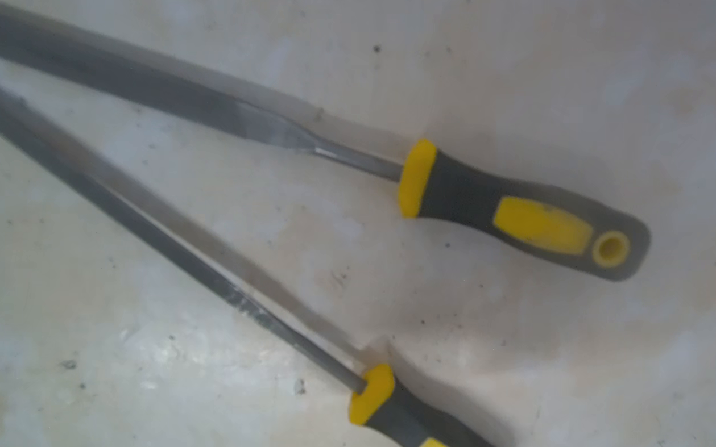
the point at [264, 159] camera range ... 10 centimetres
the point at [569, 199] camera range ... 9 centimetres
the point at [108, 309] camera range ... 11 centimetres
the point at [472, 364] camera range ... 11 centimetres
